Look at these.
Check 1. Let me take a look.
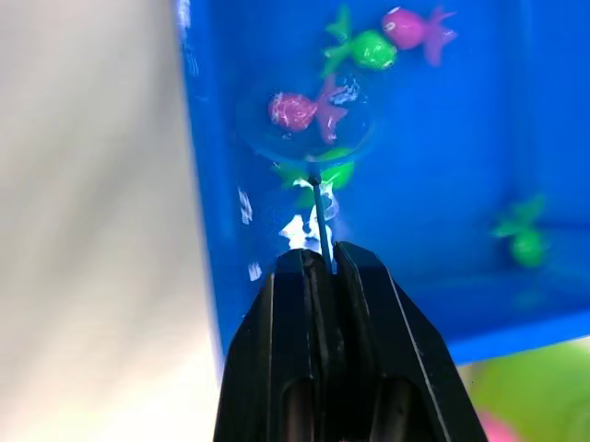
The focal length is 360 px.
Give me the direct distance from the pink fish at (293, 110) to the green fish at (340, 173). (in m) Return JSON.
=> {"estimate_m": 0.037}
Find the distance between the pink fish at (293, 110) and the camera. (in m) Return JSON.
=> {"estimate_m": 0.165}
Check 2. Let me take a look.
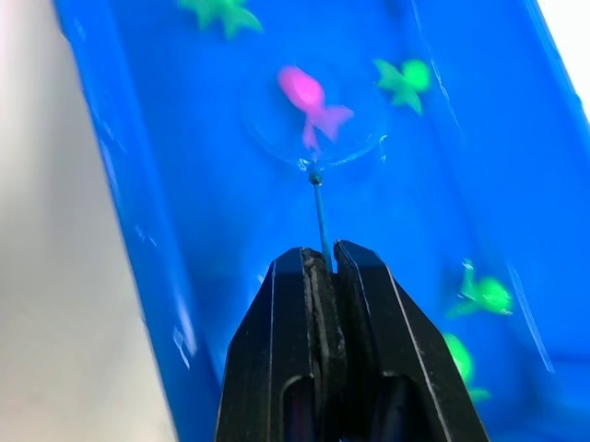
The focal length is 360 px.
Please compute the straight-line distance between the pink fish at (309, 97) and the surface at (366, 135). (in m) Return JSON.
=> {"estimate_m": 0.032}
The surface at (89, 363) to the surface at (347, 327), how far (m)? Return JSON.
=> {"estimate_m": 0.099}
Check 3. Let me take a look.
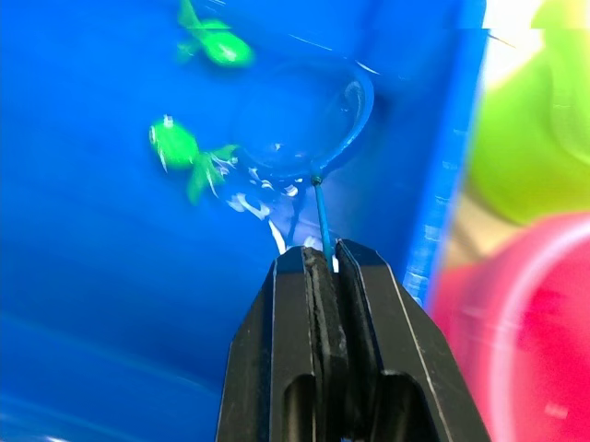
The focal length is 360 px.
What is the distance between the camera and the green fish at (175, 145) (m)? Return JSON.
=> {"estimate_m": 0.168}
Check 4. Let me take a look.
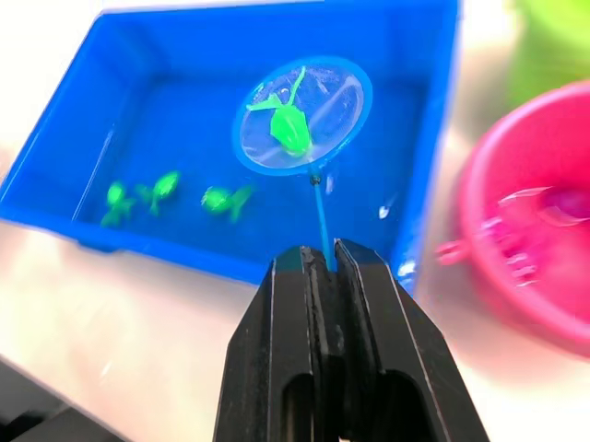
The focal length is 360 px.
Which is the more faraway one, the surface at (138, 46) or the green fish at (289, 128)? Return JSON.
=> {"estimate": "surface at (138, 46)"}
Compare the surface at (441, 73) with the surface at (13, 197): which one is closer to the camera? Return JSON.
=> {"estimate": "surface at (441, 73)"}
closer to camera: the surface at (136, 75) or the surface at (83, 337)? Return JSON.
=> {"estimate": "surface at (83, 337)"}
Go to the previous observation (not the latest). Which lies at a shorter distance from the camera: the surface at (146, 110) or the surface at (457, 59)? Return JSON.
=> {"estimate": "surface at (457, 59)"}
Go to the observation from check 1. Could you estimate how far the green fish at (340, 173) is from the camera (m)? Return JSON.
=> {"estimate_m": 0.174}
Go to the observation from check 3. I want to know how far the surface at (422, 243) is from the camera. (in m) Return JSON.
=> {"estimate_m": 0.110}
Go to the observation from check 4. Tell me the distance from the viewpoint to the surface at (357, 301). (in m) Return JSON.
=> {"estimate_m": 0.067}
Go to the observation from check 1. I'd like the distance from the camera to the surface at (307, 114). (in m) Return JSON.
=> {"estimate_m": 0.165}
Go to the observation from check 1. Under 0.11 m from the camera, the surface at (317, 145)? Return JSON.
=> {"estimate": false}
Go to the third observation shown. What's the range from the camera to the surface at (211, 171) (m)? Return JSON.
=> {"estimate_m": 0.167}
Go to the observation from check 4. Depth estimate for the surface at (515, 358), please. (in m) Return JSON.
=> {"estimate_m": 0.196}
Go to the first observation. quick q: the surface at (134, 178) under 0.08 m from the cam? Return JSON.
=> {"estimate": false}
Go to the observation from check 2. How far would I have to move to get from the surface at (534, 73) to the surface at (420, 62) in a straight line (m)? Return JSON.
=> {"estimate_m": 0.051}
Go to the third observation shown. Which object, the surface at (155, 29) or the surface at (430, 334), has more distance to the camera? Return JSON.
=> {"estimate": "surface at (155, 29)"}
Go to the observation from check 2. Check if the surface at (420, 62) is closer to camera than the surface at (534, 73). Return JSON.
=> {"estimate": false}
